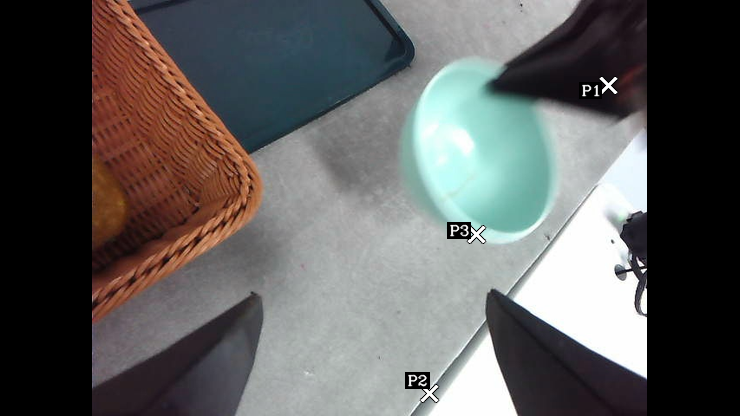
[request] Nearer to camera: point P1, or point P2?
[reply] Point P1
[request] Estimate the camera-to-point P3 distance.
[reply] 0.247m
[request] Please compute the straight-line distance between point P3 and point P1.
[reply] 0.109m
